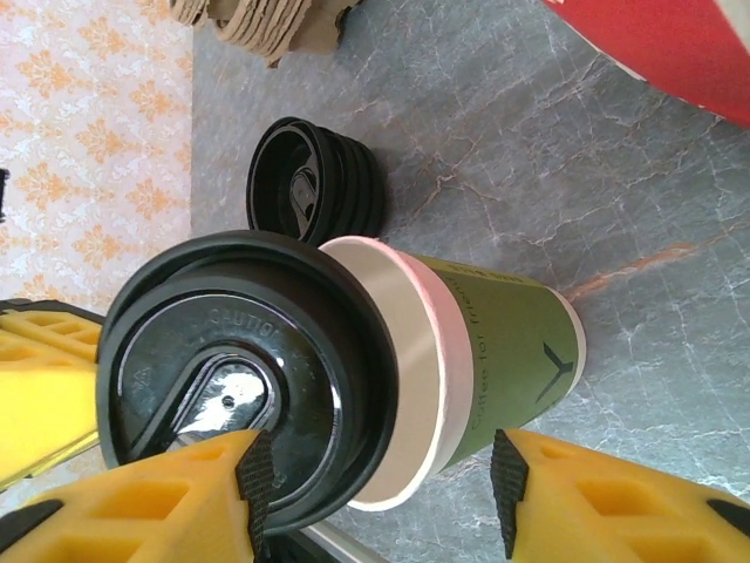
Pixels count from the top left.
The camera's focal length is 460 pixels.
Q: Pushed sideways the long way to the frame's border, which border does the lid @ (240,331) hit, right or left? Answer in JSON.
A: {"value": "right"}
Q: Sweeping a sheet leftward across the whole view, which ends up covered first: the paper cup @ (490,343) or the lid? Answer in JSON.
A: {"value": "the paper cup"}
